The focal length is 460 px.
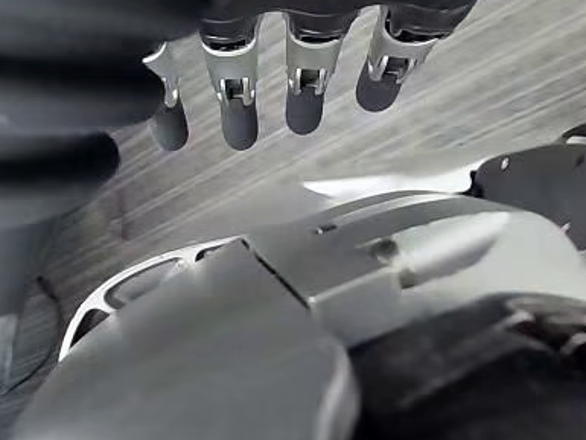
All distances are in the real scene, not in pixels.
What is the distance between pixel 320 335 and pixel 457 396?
2.3 centimetres

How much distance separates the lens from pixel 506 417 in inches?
2.70

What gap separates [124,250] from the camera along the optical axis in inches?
30.00

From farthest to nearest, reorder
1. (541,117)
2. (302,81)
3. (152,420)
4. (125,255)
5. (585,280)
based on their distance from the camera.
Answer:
(125,255), (541,117), (302,81), (585,280), (152,420)

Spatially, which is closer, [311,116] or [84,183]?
[84,183]

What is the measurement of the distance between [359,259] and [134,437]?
58 millimetres

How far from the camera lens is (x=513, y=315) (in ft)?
0.282

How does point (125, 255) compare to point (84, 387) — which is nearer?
point (84, 387)

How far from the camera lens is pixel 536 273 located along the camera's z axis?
0.117m

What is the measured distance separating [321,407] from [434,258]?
4.8 cm

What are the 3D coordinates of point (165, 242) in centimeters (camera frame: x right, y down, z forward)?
(-20.9, 3.9, 74.0)

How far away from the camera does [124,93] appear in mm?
67

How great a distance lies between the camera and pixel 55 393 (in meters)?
0.089

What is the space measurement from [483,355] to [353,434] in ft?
0.079

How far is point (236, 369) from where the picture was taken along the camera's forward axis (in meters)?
0.082

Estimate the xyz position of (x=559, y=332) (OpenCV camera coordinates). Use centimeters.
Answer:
(4.0, 1.7, 8.0)

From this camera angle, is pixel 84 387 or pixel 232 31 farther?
pixel 232 31

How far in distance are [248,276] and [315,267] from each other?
0.049 feet

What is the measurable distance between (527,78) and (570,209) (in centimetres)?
28.7

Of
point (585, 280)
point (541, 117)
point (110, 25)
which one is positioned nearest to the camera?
point (110, 25)

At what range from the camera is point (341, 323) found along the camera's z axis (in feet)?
0.302

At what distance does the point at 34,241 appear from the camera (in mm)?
72

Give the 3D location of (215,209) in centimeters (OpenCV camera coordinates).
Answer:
(-12.0, -1.6, 70.9)
